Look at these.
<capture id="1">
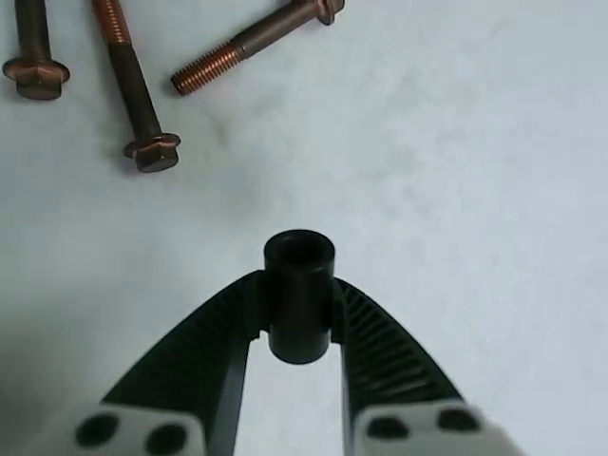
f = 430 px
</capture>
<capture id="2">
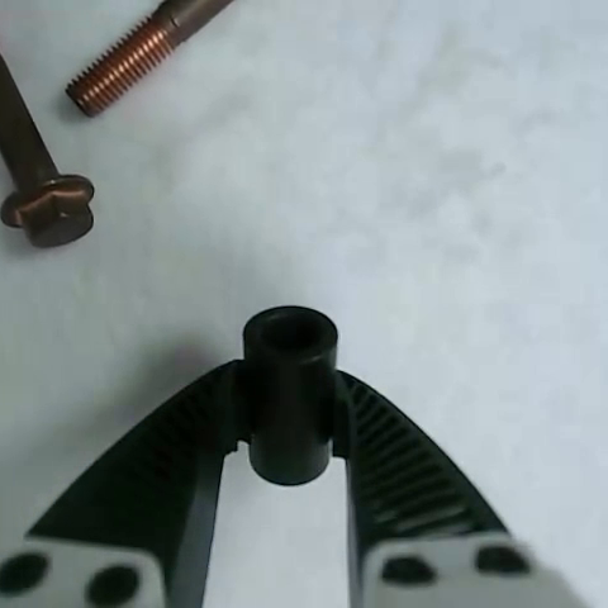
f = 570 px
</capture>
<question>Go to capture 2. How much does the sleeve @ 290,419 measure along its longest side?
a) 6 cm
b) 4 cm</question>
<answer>b</answer>
